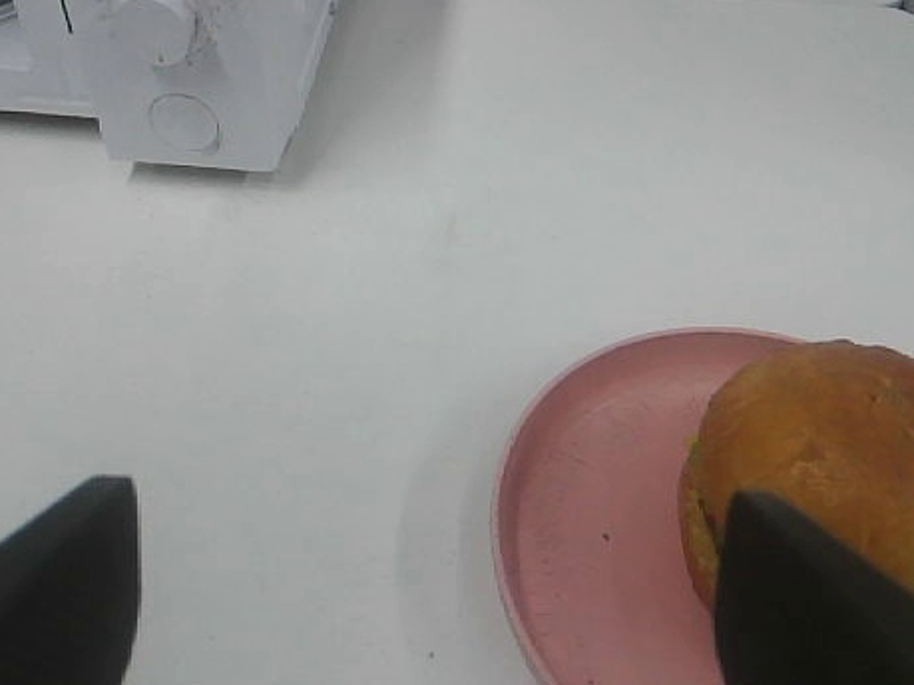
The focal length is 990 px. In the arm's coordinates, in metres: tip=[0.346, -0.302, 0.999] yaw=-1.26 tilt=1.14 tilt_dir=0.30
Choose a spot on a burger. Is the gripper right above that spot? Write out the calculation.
Burger: at (859, 460)
Going straight down, the gripper lands: below the image
Offset right in the image ≈ 0.132 m
Offset up in the image ≈ 0.111 m
Image right, in the arm's axes = (cos(yaw), sin(yaw)) = (cos(-1.26), sin(-1.26)) = (0.306, -0.952)
Image up, in the arm's axes = (-sin(yaw), cos(yaw)) = (0.952, 0.306)
Move = offset right × image right + offset up × image up = 0.132 × (0.306, -0.952) + 0.111 × (0.952, 0.306) = (0.146, -0.092) m
Target = tip + move = (0.346, -0.302) + (0.146, -0.092) = (0.492, -0.394) m
Distance to move = √(0.146² + (-0.092)²) = 0.173 m
Lined up (within 0.02 m)? 0.173 ≥ 0.02, so no
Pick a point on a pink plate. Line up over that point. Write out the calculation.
Pink plate: at (600, 490)
Going straight down, the gripper lands: below the image
Offset right in the image ≈ 0.076 m
Offset up in the image ≈ 0.164 m
Image right, in the arm's axes = (cos(yaw), sin(yaw)) = (cos(-1.26), sin(-1.26)) = (0.306, -0.952)
Image up, in the arm's axes = (-sin(yaw), cos(yaw)) = (0.952, 0.306)
Move = offset right × image right + offset up × image up = 0.076 × (0.306, -0.952) + 0.164 × (0.952, 0.306) = (0.179, -0.022) m
Target = tip + move = (0.346, -0.302) + (0.179, -0.022) = (0.525, -0.324) m
Distance to move = √(0.179² + (-0.022)²) = 0.180 m
Lined up already (within 0.02 m)? 0.180 ≥ 0.02, so no
